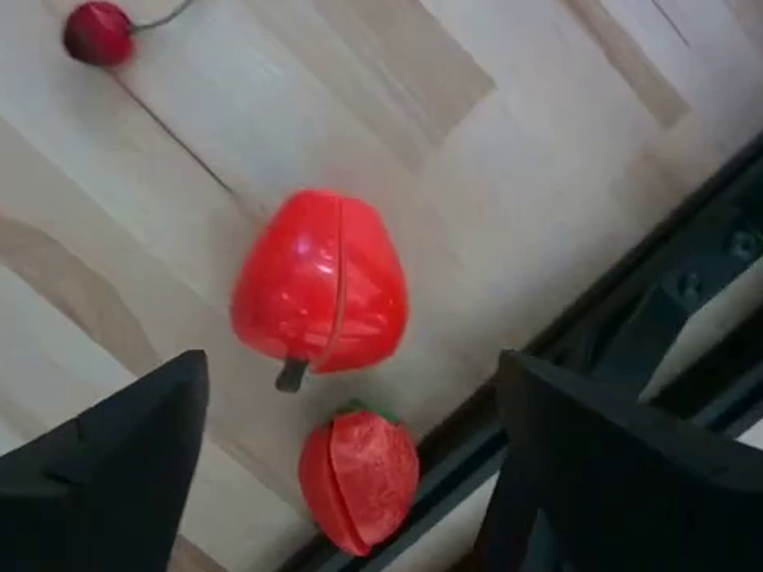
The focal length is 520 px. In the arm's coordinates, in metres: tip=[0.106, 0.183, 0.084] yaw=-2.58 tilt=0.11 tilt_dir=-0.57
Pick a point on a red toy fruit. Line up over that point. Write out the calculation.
Red toy fruit: pixel (318, 310)
Spot straight below the gripper: (363, 306)
Gap right in the image ≈ -0.013 m
Gap up in the image ≈ -0.002 m
Image right, in the arm's axes = (cos(yaw), sin(yaw)) = (cos(-2.58), sin(-2.58)) = (-0.846, -0.533)
Image up, in the arm's axes = (-sin(yaw), cos(yaw)) = (0.533, -0.846)
Move = gap right * image right + gap up * image up = -0.013 * (-0.846, -0.533) + (-0.002) * (0.533, -0.846) = (0.010, 0.009) m
Goal = tip + move = (0.106, 0.183) + (0.010, 0.009) = (0.116, 0.192) m
Length of the move = sqrt(0.010^2 + 0.009^2) = 0.013 m
Lined up to begin with (within 0.02 m)? 0.013 < 0.02, so yes
